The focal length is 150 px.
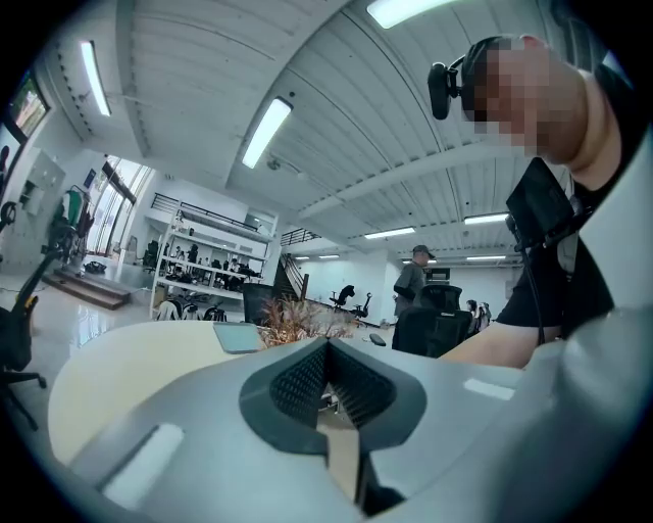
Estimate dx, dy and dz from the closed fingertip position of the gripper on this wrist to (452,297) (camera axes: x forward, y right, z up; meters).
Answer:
(0.631, 0.735, -0.166)

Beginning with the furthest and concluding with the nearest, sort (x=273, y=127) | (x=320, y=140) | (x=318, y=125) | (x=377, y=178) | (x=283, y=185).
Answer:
(x=283, y=185) → (x=377, y=178) → (x=320, y=140) → (x=318, y=125) → (x=273, y=127)

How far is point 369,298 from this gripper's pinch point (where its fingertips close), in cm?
498.9

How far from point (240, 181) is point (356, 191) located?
7.981ft

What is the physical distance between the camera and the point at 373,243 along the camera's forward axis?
15.265ft

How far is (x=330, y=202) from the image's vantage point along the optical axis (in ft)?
9.921

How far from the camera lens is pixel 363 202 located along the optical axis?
3.074 m

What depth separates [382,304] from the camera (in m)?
4.524

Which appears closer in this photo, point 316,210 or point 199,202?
point 316,210

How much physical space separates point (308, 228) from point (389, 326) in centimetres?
412.2

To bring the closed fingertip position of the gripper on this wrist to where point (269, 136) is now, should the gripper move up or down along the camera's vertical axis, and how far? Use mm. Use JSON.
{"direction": "up", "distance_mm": 1419}

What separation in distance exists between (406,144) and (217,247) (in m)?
3.346

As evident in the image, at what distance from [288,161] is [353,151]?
41.40 inches

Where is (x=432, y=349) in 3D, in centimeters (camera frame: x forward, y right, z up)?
(70.0, 60.4, -50.9)

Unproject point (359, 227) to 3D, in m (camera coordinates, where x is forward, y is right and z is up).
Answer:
(4.214, 0.954, 0.933)

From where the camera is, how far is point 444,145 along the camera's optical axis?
135.3 cm

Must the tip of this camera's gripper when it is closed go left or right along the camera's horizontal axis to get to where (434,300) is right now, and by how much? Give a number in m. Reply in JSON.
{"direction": "right", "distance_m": 0.633}

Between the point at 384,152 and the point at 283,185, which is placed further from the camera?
the point at 283,185

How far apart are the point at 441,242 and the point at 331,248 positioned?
3.494 meters

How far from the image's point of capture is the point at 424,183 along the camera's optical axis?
2.091m

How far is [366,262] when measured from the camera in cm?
499.3

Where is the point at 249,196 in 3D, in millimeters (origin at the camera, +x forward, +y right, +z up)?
(3194, -1755, 1472)

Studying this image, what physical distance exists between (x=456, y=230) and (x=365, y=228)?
2.301 m

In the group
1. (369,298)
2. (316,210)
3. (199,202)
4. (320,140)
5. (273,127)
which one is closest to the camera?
(273,127)

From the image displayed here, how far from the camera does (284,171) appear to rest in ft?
8.060

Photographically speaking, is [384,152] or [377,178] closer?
[384,152]

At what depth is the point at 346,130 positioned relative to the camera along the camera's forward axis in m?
1.542
